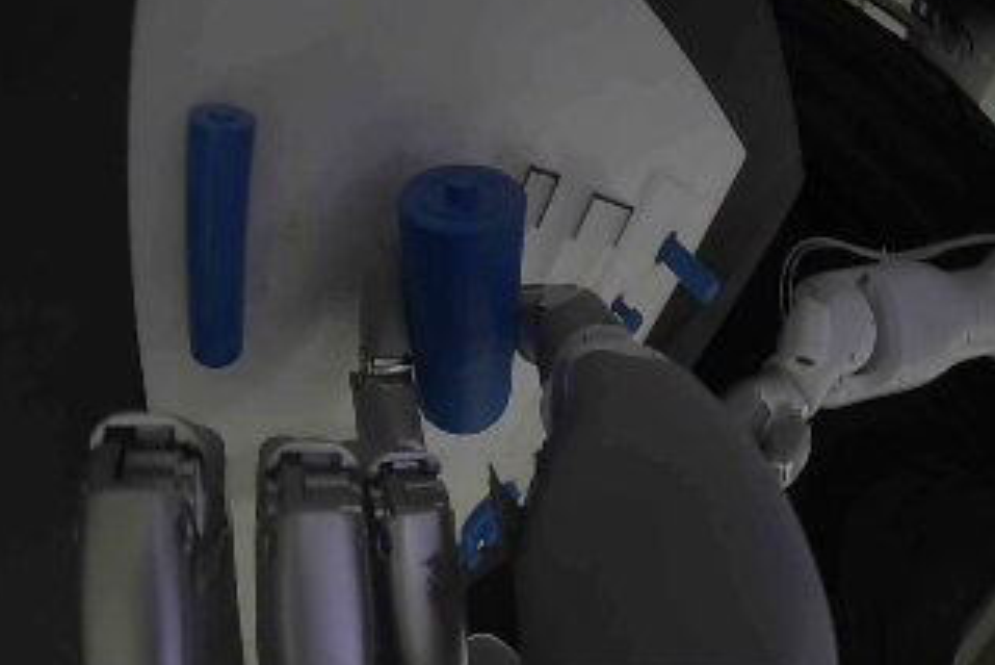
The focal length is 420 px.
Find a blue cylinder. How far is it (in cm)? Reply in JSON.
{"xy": [219, 142], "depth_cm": 6.8}
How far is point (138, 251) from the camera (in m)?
0.08
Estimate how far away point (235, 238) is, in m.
0.08
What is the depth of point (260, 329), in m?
0.12
